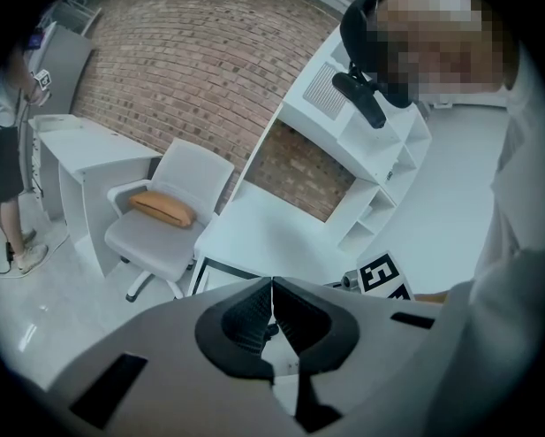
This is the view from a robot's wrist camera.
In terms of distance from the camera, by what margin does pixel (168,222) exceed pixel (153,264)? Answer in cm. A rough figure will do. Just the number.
19

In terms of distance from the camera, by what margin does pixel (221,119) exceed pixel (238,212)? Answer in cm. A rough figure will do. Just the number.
11

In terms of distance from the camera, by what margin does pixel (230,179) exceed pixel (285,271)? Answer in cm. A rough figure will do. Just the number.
44

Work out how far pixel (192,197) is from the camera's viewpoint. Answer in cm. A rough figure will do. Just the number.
76

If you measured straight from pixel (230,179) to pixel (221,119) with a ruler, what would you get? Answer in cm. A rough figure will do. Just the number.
39

